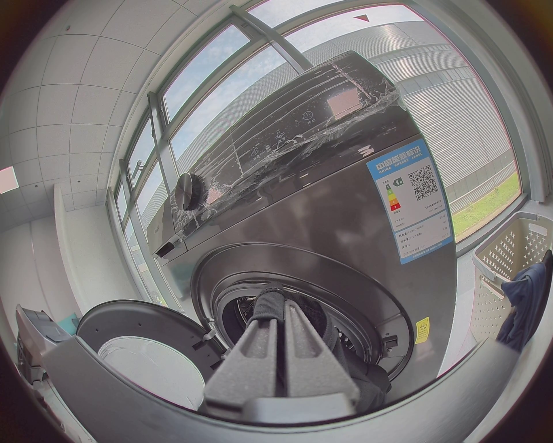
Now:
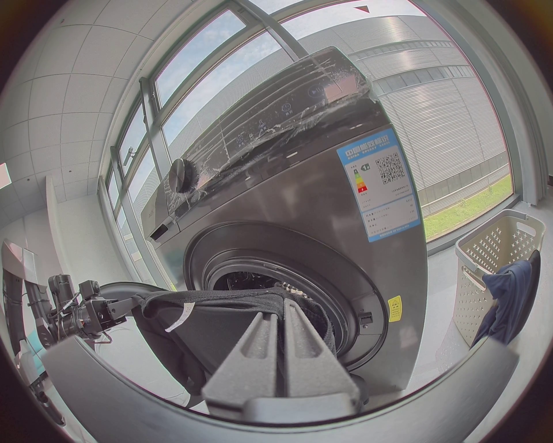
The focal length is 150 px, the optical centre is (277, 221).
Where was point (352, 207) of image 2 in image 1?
[384, 226]
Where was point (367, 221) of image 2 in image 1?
[399, 242]
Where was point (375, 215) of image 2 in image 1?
[409, 235]
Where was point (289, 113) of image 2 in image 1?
[311, 122]
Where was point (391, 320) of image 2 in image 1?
[418, 342]
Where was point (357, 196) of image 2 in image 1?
[389, 215]
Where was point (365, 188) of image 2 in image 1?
[398, 205]
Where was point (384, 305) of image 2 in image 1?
[411, 327]
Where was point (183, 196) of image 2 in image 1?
[191, 214]
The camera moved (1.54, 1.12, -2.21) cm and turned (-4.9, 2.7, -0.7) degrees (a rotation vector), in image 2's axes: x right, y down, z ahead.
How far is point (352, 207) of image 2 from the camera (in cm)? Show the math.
Same point in image 1: (384, 226)
Lens distortion: too large to triangulate
Depth by eye ≈ 15.3 cm
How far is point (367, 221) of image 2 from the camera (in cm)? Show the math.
Same point in image 1: (399, 242)
Lens distortion: too large to triangulate
Depth by eye ≈ 15.1 cm
